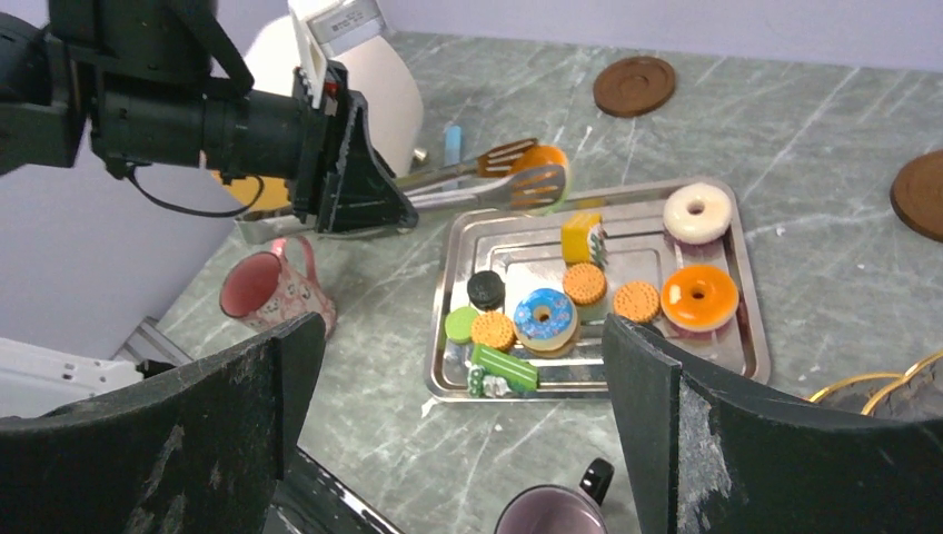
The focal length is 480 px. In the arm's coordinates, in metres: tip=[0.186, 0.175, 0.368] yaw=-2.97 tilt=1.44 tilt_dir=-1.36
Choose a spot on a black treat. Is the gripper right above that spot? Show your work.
Black treat: pixel (486, 284)
Going straight down, the gripper lands at: (591, 474)
Gap right in the picture ≈ -0.105 m
Gap up in the picture ≈ 0.225 m
Picture right, in the arm's axes = (cos(yaw), sin(yaw)) = (cos(-2.97), sin(-2.97)) = (-0.985, -0.171)
Picture up, in the arm's axes = (-sin(yaw), cos(yaw)) = (0.171, -0.985)
Move = gap right * picture right + gap up * picture up = -0.105 * (-0.985, -0.171) + 0.225 * (0.171, -0.985) = (0.142, -0.204) m
New position = tip + move = (0.186, 0.175) + (0.142, -0.204) = (0.328, -0.029) m
Distance to move = sqrt(0.142^2 + (-0.204)^2) = 0.249 m
Lined up (within 0.02 m)? 0.249 >= 0.02, so no
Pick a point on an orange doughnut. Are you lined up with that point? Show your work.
Orange doughnut: pixel (698, 292)
Going straight down, the gripper lands at: (591, 474)
Gap right in the picture ≈ 0.119 m
Gap up in the picture ≈ 0.168 m
Picture right, in the arm's axes = (cos(yaw), sin(yaw)) = (cos(-2.97), sin(-2.97)) = (-0.985, -0.171)
Picture up, in the arm's axes = (-sin(yaw), cos(yaw)) = (0.171, -0.985)
Move = gap right * picture right + gap up * picture up = 0.119 * (-0.985, -0.171) + 0.168 * (0.171, -0.985) = (-0.088, -0.186) m
New position = tip + move = (0.186, 0.175) + (-0.088, -0.186) = (0.098, -0.011) m
Distance to move = sqrt((-0.088)^2 + (-0.186)^2) = 0.206 m
Lined up (within 0.02 m)? 0.206 >= 0.02, so no
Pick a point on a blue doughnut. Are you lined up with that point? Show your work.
Blue doughnut: pixel (548, 299)
Going straight down, the gripper lands at: (591, 474)
Gap right in the picture ≈ -0.029 m
Gap up in the picture ≈ 0.183 m
Picture right, in the arm's axes = (cos(yaw), sin(yaw)) = (cos(-2.97), sin(-2.97)) = (-0.985, -0.171)
Picture up, in the arm's axes = (-sin(yaw), cos(yaw)) = (0.171, -0.985)
Move = gap right * picture right + gap up * picture up = -0.029 * (-0.985, -0.171) + 0.183 * (0.171, -0.985) = (0.060, -0.175) m
New position = tip + move = (0.186, 0.175) + (0.060, -0.175) = (0.246, 0.000) m
Distance to move = sqrt(0.060^2 + (-0.175)^2) = 0.185 m
Lined up (within 0.02 m)? 0.185 >= 0.02, so no
